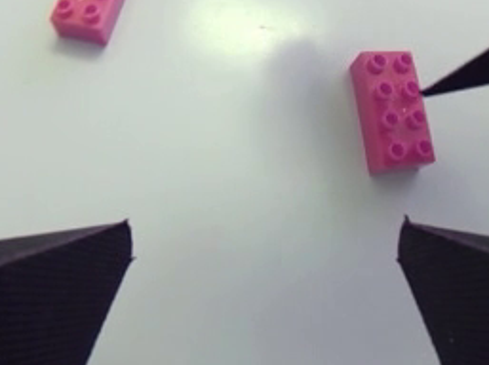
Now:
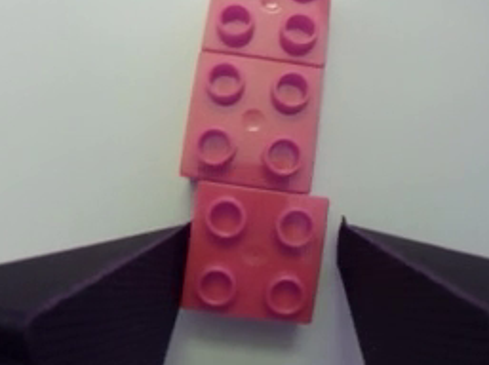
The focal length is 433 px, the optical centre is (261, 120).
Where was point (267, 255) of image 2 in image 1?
out of view
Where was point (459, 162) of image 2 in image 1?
[199, 354]
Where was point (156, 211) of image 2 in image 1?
hidden
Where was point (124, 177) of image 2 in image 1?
hidden
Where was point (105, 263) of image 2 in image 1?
on the gripper
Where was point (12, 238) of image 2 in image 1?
out of view
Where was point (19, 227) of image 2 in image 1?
out of view
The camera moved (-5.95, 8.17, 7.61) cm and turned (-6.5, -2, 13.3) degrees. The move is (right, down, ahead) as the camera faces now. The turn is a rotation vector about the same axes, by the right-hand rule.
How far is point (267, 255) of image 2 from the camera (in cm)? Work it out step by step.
Match in image 1: out of view, so can't triangulate
Estimated depth: about 12.2 cm
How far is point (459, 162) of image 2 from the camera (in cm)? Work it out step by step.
Match in image 1: (199, 354)
Lens distortion: too large to triangulate
Estimated depth: about 12.2 cm
